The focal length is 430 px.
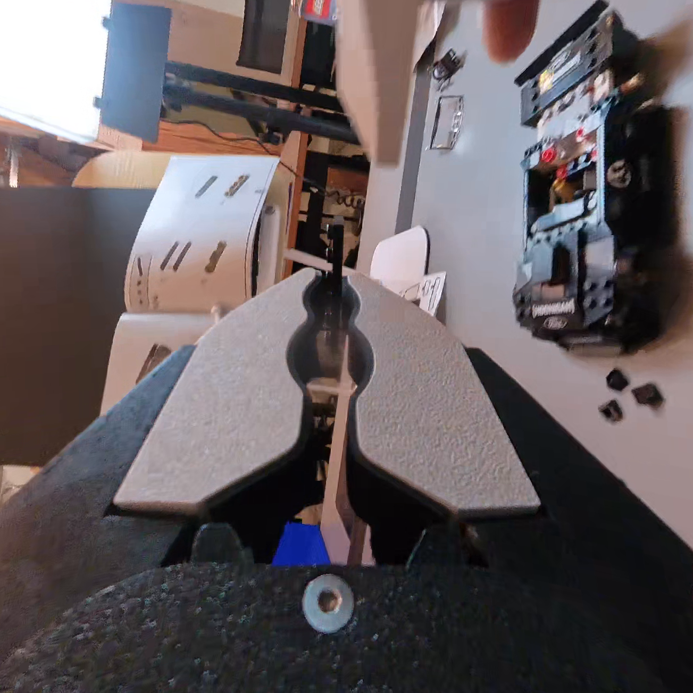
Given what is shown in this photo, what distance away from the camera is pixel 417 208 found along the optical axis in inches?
17.94

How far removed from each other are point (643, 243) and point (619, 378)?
0.210ft

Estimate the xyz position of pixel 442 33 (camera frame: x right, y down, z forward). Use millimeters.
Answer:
(102, -336, 428)

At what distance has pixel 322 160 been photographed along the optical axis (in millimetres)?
1724

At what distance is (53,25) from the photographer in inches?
18.14

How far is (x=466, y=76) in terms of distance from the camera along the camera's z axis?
37.2cm

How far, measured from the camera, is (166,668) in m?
0.05

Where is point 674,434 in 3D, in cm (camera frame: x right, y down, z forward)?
(13.8, 3.5, 18.8)

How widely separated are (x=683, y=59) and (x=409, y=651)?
26.0 centimetres

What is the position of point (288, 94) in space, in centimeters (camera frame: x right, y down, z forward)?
(-20.1, -88.1, 139.8)

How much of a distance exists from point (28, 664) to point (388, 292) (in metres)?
0.09

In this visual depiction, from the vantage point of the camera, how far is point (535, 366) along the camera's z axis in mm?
270

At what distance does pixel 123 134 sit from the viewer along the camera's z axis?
55.6 cm

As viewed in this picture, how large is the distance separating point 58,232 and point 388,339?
473 millimetres

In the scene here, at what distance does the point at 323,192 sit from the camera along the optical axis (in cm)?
167.0

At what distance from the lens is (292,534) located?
69.9 cm
